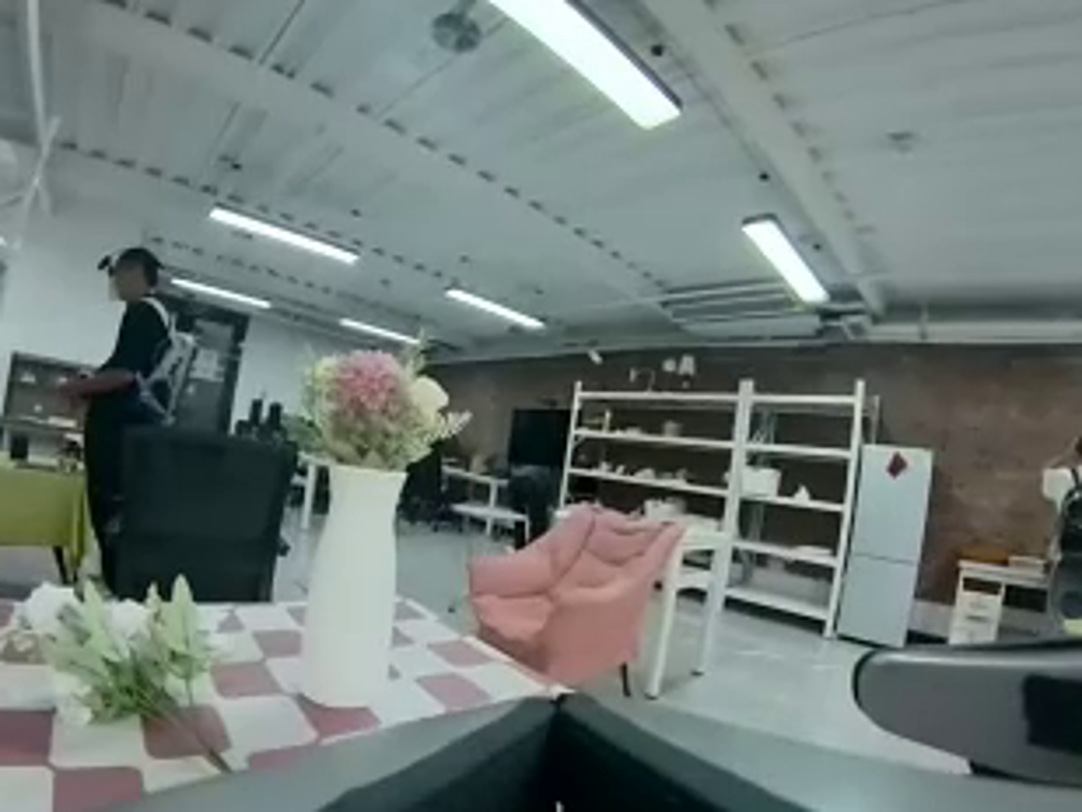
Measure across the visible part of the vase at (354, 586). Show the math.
Real span ≈ 8.2 cm
Edge pixels: (309, 582), (393, 591)
Span in pixels = √((393 − 309)² + (591 − 582)²) = 84 px
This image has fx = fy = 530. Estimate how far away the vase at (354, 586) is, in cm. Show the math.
Depth = focal length × real span / span in pixels = 530 × 8.2 / 84 = 51.7 cm
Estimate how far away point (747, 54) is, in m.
1.915
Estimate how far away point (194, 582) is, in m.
1.359
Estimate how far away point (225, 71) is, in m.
2.154
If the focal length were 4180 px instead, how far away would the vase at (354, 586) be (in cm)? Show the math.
Depth = focal length × real span / span in pixels = 4180 × 8.2 / 84 = 408.0 cm
